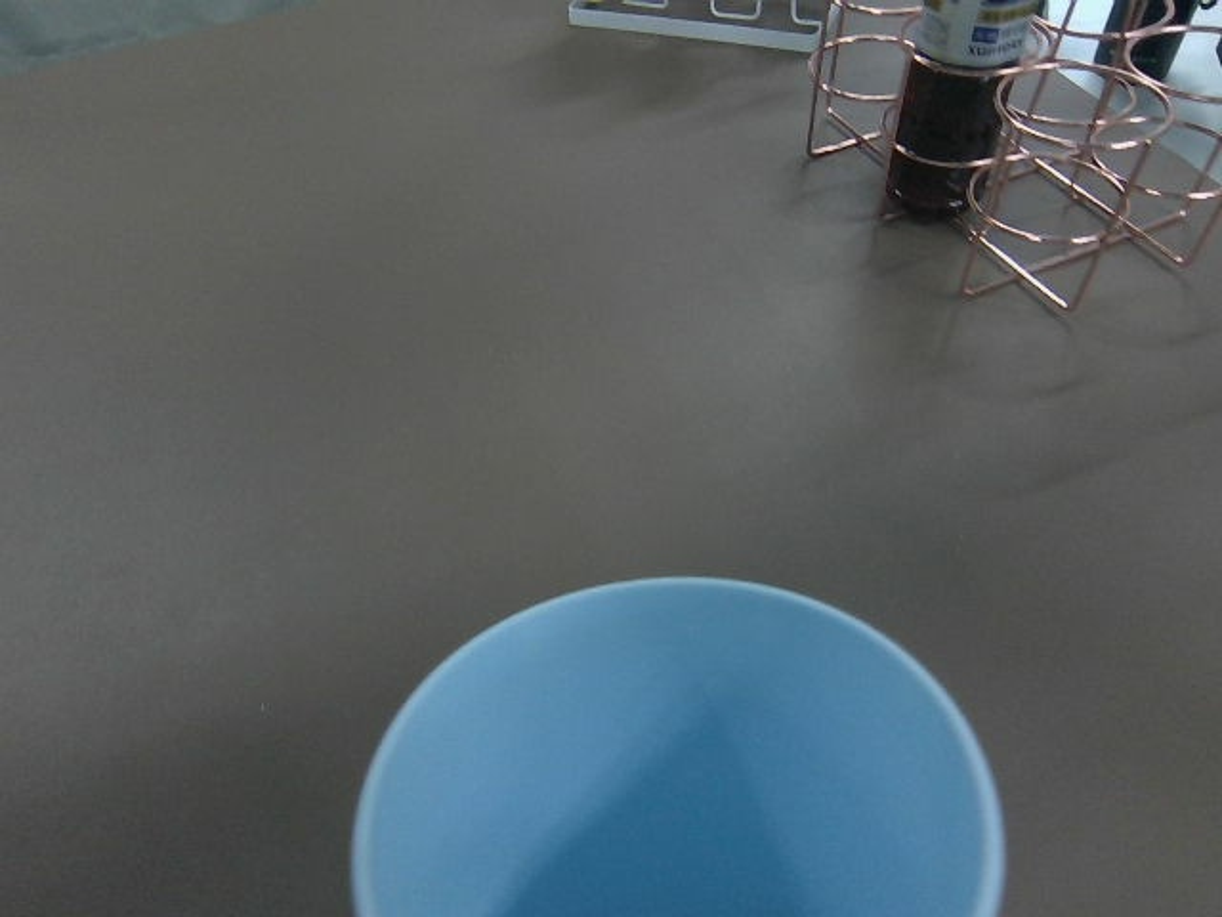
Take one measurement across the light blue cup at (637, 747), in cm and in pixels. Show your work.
Physical span ≈ 8.5 cm
Edge pixels: (380, 747), (978, 747)
Span in the image = 978 − 380 = 598 px
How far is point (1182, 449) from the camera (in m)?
0.45
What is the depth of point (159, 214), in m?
0.65
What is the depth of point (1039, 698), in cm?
37.7
